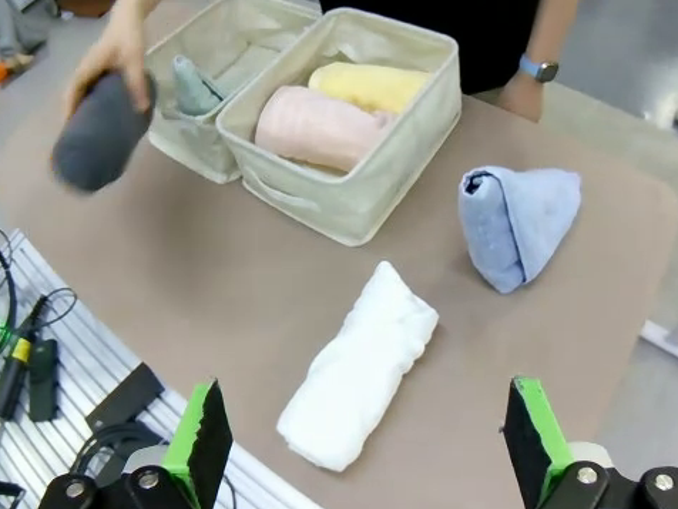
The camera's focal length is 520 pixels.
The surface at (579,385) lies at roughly 533 mm from the camera.
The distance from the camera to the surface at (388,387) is 525 mm.
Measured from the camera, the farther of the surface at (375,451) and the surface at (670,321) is the surface at (670,321).
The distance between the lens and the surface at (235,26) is 860 mm.
